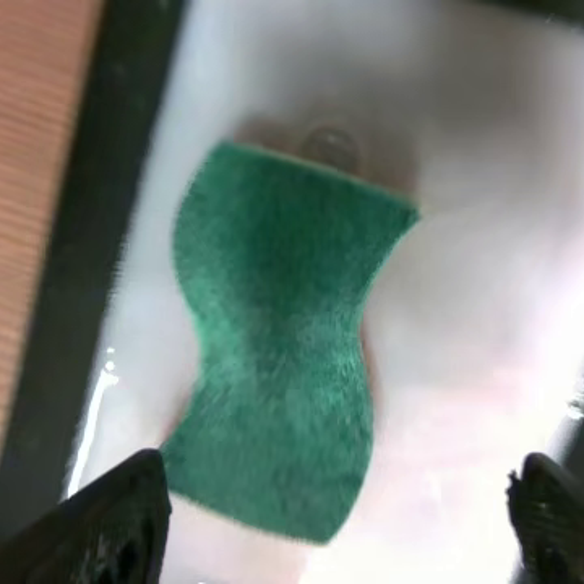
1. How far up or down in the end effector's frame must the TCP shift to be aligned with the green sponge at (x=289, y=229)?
Up by 2.1cm
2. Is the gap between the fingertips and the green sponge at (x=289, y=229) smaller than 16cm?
Yes
